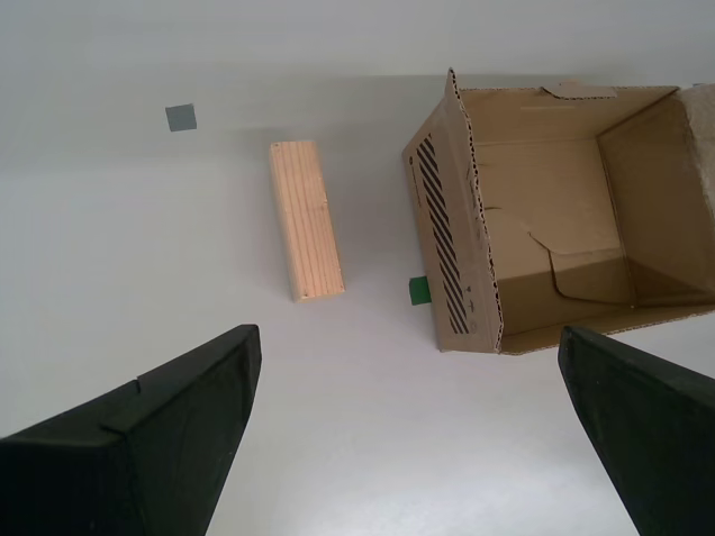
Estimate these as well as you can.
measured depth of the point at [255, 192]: 16 in.
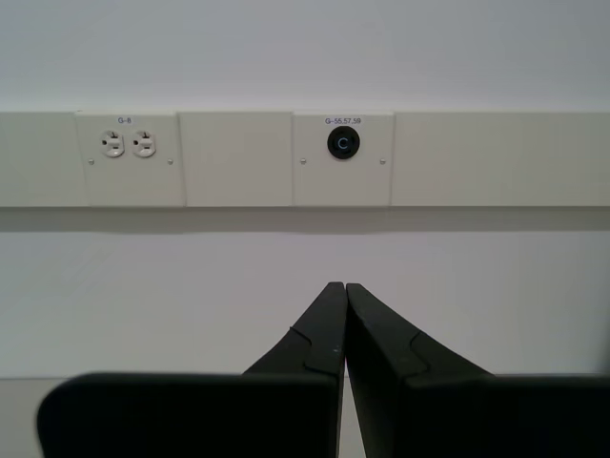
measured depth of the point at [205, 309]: 21 in.
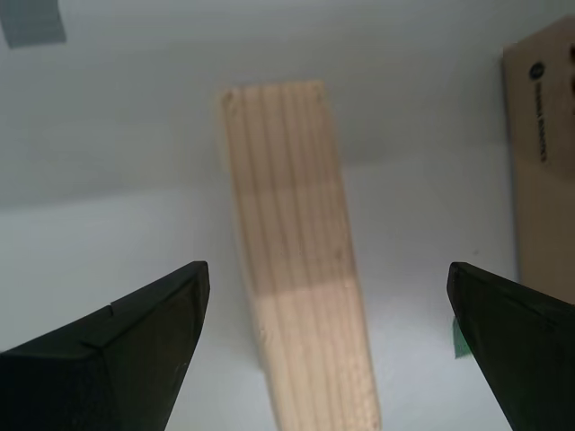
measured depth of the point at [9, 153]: 6 in.
